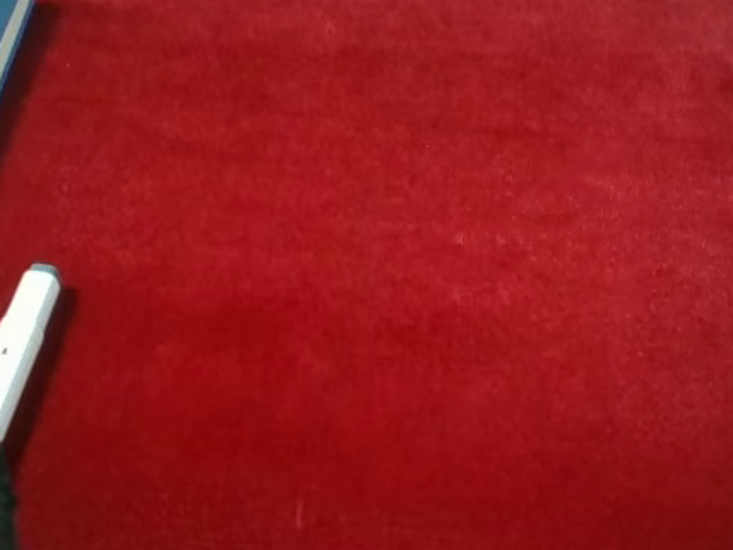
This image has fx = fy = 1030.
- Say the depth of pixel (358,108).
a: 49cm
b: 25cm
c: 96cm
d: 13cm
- a
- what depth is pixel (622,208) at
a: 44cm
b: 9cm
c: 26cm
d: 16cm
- a
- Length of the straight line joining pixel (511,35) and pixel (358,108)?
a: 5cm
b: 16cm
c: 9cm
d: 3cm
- c
